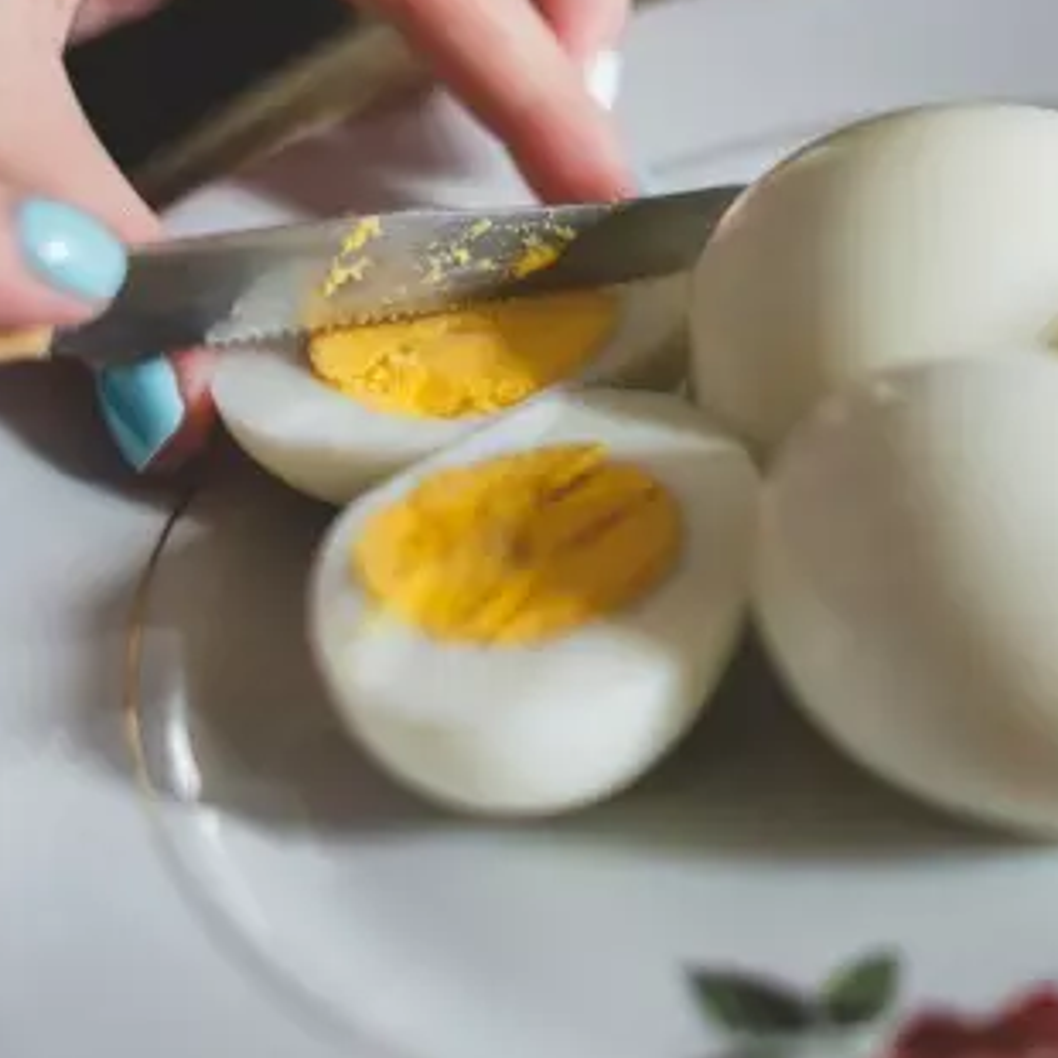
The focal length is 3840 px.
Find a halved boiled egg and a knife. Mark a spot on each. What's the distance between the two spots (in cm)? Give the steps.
Halved boiled egg: pixel (435, 380), depth ≈ 40.4 cm
Knife: pixel (199, 291), depth ≈ 39.3 cm
Difference across the image ≈ 2.5 cm
Depth difference = 40.4 - 39.3 = 1.1 cm
Straight-line distance = sqrt(difference across the image^2 + depth difference^2) = sqrt(2.5^2 + 1.1^2) = 2.7 cm
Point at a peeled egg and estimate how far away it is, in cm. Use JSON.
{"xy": [1056, 598], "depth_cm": 34.7}
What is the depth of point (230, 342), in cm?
40.1
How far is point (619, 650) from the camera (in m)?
0.363
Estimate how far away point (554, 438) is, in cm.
38.8
